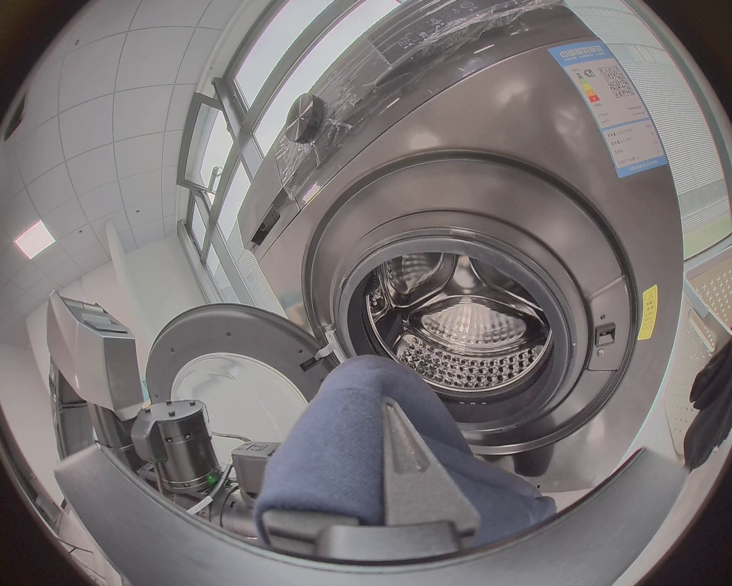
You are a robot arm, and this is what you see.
Q1. Which lies at the greater depth: the steel drum at [466, 328] or the spot at pixel [355, 181]?
A1. steel drum at [466, 328]

Q2. When you look at this picture and think about how far things are from the camera, which would you say is nearer, the spot at pixel [284, 268] or the spot at pixel [381, 247]?
A2. spot at pixel [381, 247]

Q3. Identify whichever of the spot at pixel [296, 172] and the spot at pixel [492, 340] lies farther from the camera.
A3. spot at pixel [492, 340]

Q4. Where along the depth axis is the spot at pixel [355, 168], counting from the camera, in cm?
A4. 18.0

Q5. distance camera the spot at pixel [437, 177]
Answer in cm.
A5. 15.1

Q6. What's the 3D distance the steel drum at [466, 328] to the spot at pixel [296, 172], in cm?
A6. 52.4

